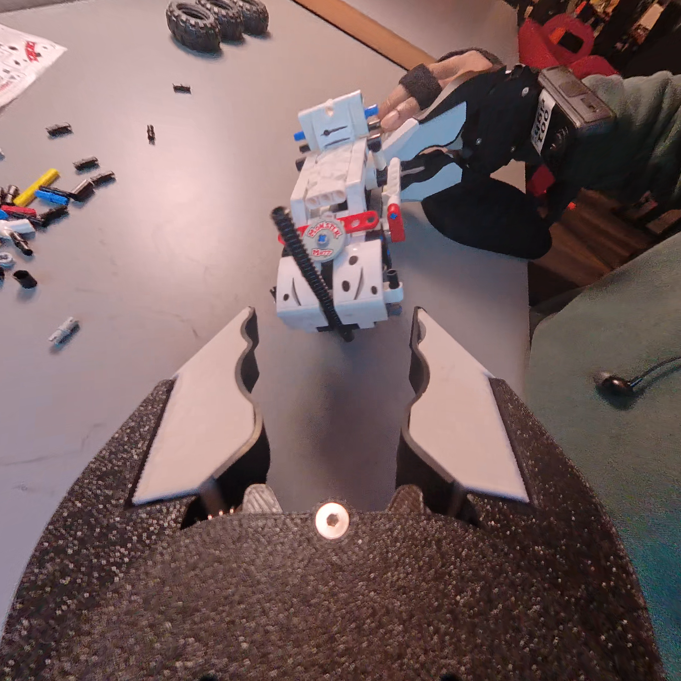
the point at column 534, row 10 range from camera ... 2.236 m
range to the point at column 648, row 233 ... 2.551 m
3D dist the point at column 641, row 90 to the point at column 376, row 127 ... 0.316 m
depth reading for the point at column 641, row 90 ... 0.288 m
